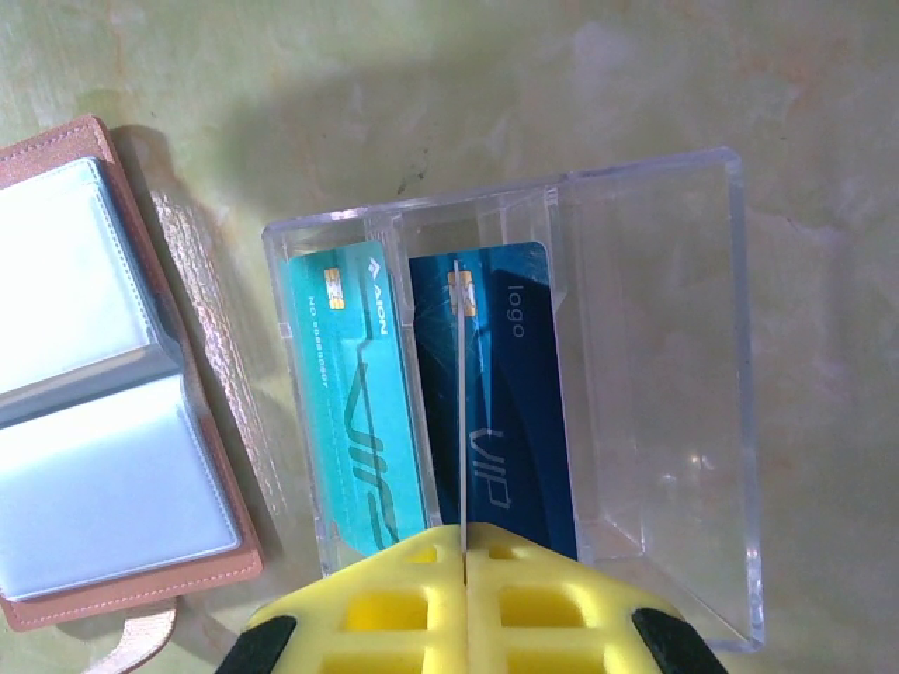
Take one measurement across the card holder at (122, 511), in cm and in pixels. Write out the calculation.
Physical span ≈ 16.0 cm
Edge pixels: (26, 142), (136, 605)
Span in the image = √((136 - 26)² + (605 - 142)²) = 476 px
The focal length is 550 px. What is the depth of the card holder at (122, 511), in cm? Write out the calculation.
Distance from the camera = focal length · physical span / span in the image = 550 · 16.0 / 476 = 18.5 cm
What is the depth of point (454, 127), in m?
0.163
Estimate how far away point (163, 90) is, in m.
0.171
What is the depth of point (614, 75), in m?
0.156
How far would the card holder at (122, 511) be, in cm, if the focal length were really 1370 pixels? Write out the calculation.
Distance from the camera = focal length · physical span / span in the image = 1370 · 16.0 / 476 = 46.1 cm
